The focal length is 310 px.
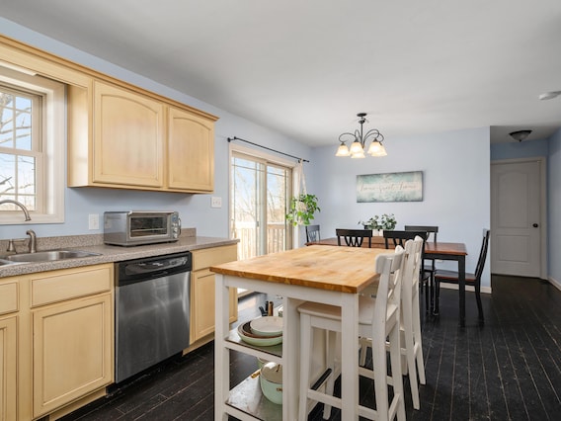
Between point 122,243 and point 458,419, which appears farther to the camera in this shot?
point 122,243

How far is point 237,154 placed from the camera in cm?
411

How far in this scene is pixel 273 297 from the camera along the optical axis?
4228mm

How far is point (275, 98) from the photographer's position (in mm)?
3353

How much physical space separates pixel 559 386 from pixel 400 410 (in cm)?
130

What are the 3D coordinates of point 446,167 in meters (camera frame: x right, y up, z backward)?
(2.56, 0.66, -4.69)

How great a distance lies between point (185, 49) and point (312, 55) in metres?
0.98

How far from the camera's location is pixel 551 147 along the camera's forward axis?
4924mm

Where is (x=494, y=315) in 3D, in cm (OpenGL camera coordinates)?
(239, -117, -339)

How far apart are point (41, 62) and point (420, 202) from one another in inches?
190

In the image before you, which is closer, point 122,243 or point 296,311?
point 296,311

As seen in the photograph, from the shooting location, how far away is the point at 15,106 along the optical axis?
2177mm

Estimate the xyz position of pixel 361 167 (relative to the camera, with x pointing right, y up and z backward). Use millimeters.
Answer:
(1437, 758, -5388)

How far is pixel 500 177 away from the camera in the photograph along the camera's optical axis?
5.51 meters

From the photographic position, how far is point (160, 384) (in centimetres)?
211

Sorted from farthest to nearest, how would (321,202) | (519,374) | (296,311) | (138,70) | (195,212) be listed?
(321,202)
(195,212)
(138,70)
(519,374)
(296,311)

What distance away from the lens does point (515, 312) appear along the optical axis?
11.4 feet

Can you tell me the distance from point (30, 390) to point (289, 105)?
10.6 feet

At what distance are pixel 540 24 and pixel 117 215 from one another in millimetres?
3248

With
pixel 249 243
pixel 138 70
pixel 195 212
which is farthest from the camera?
pixel 249 243

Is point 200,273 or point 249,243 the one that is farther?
point 249,243

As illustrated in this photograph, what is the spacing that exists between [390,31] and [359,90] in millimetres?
1024

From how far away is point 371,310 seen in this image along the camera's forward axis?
1595mm
